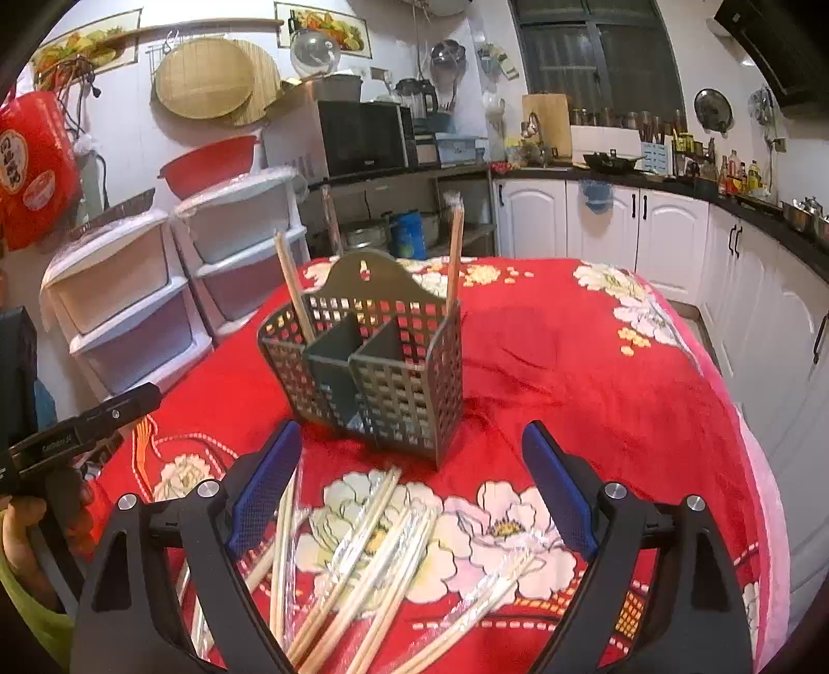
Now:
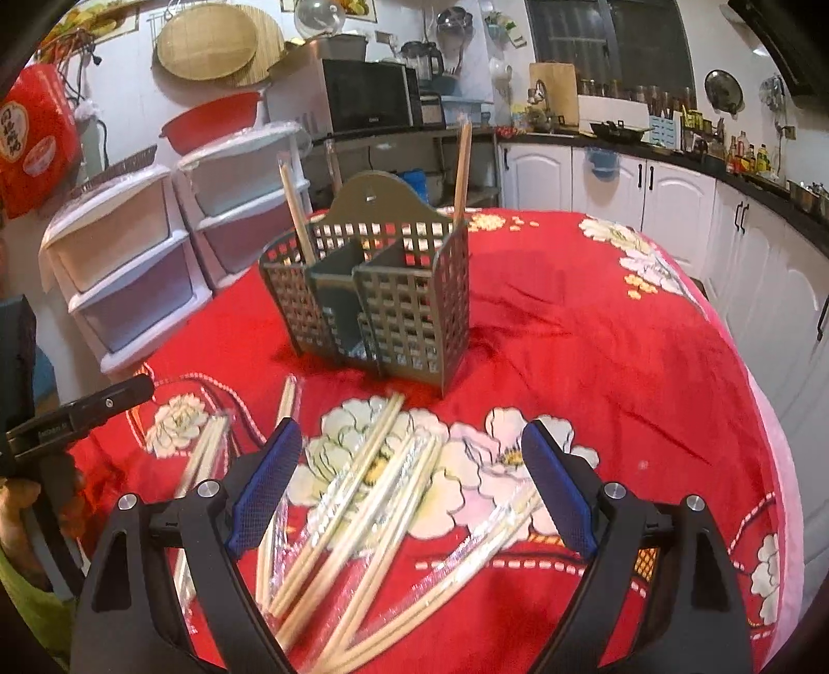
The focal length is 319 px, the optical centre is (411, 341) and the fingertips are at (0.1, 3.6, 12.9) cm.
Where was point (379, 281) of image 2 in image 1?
[374, 369]
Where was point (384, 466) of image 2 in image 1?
[383, 538]
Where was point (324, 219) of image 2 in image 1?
[320, 290]
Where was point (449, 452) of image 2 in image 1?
[443, 524]
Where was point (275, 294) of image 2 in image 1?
[274, 367]
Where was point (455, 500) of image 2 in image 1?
[448, 569]
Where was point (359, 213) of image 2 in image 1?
[354, 289]
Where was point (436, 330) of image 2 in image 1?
[429, 414]
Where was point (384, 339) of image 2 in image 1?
[380, 418]
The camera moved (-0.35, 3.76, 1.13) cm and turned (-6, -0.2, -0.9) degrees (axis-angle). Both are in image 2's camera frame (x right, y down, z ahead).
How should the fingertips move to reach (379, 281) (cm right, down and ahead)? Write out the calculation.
Same point in image 1: (374, 369)
Lens distortion: small
Without the rotation = (374, 369) rotated by (6, 0.2, 0.9) degrees = (375, 335)
Disparity in y = 335 − 281 = 54 px
Pixels from centre = 335 − 341 = -6 px
Depth = (focal length × move down − pixels from centre × move ahead) ÷ disparity = (319 × 3.76 − (-6) × 1.13) ÷ 54 = (1199.44 − (-6.78)) ÷ 54 = 1206.22 ÷ 54 = 22.3 cm
Right of the camera = (x − centre x) × depth ÷ focal length = (379 − 411) × 22.3 ÷ 319 = -2.2 cm
Down from the camera = (y − centre y) × depth ÷ focal length = (281 − 341) × 22.3 ÷ 319 = -4.2 cm
Offset = (right, down, depth) − fingertips = (-2.2, -4.2, 22.3) − (0.1, 3.6, 12.9) = (-2.3, -7.8, 9.4) cm
Between the fingers? no
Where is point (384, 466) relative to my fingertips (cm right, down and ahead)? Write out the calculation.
Same point in image 1: (383, 538)
Lens distortion: too large to triangulate
Estimated depth ≈ 20.7 cm
Right of the camera ≈ -1.9 cm
Down from the camera ≈ 8.6 cm
Offset = (right, down, depth) − fingertips = (-1.9, 8.6, 20.7) − (0.1, 3.6, 12.9) = (-2.0, 5.0, 7.8) cm
Between the fingers? no
